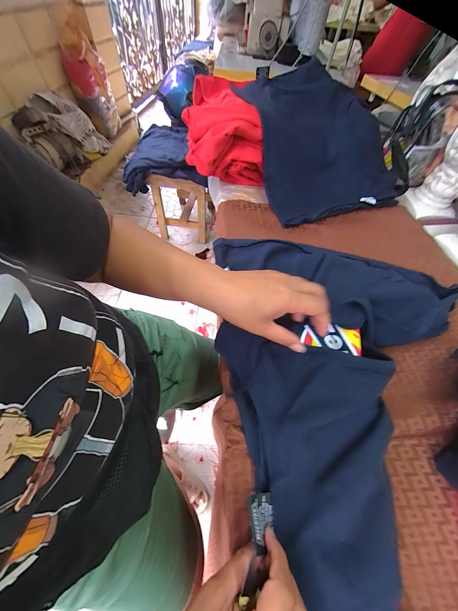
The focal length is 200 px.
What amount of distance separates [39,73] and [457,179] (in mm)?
1965

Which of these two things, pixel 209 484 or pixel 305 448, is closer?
pixel 305 448

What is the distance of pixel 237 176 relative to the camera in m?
0.521

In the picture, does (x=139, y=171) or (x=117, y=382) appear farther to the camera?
(x=139, y=171)

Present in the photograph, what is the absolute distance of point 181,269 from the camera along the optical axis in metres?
0.234

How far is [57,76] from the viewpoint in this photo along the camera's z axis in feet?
4.091

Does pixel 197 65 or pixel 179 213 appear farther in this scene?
pixel 179 213

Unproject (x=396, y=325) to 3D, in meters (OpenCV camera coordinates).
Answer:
(0.240, 0.029, 0.294)

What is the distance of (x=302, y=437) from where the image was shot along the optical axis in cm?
22.5

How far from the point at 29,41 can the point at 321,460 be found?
2.045 metres

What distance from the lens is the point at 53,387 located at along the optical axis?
160 millimetres

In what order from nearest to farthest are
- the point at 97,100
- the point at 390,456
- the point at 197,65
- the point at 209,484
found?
the point at 390,456 < the point at 209,484 < the point at 197,65 < the point at 97,100

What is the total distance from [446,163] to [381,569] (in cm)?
79.1

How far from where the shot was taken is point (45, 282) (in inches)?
6.65

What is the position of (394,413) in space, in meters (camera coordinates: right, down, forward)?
(0.222, 0.146, 0.276)

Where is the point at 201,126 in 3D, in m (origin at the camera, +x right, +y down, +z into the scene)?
(-0.063, -0.408, 0.468)

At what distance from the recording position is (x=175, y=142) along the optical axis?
3.059 ft

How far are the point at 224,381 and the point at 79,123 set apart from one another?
1.794 m

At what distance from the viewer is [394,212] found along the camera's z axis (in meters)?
0.513

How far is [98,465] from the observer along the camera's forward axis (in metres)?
0.207

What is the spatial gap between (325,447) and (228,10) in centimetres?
186.5

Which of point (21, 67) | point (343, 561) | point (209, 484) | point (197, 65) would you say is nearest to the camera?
point (343, 561)
